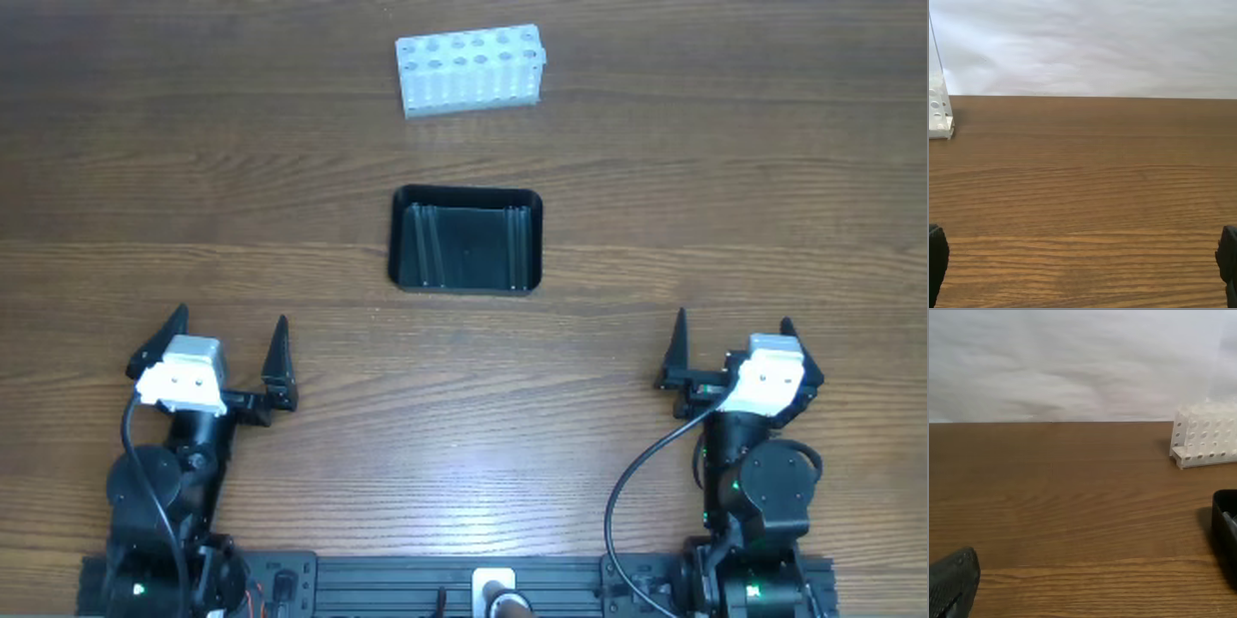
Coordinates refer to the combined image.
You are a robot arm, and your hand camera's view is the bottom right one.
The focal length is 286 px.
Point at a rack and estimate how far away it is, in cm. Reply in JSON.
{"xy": [1225, 434], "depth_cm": 45.9}
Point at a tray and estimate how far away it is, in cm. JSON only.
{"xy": [1226, 538], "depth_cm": 30.9}
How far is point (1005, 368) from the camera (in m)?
0.561
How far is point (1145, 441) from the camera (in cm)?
55.5
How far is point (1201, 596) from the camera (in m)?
0.275
